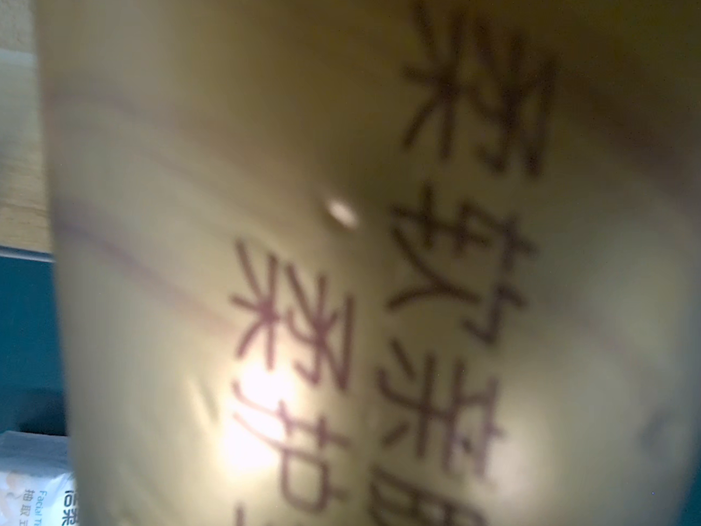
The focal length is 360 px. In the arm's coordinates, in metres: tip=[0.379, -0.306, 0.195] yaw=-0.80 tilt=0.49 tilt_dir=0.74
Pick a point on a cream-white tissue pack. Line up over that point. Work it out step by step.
Cream-white tissue pack: at (8, 503)
Where the gripper would land: (322, 338)
Error right in the picture ≈ -0.197 m
Error up in the picture ≈ -0.087 m
Picture right, in the arm's axes = (cos(yaw), sin(yaw)) = (cos(-0.80), sin(-0.80)) = (0.697, -0.717)
Picture up, in the arm's axes = (-sin(yaw), cos(yaw)) = (0.717, 0.697)
Move = error right × picture right + error up × picture up = -0.197 × (0.697, -0.717) + (-0.087) × (0.717, 0.697) = (-0.200, 0.081) m
Target = tip + move = (0.379, -0.306) + (-0.200, 0.081) = (0.179, -0.225) m
Distance to move = √((-0.200)² + 0.081²) = 0.216 m
Lined up before moving (within 0.02 m)? 0.216 ≥ 0.02, so no
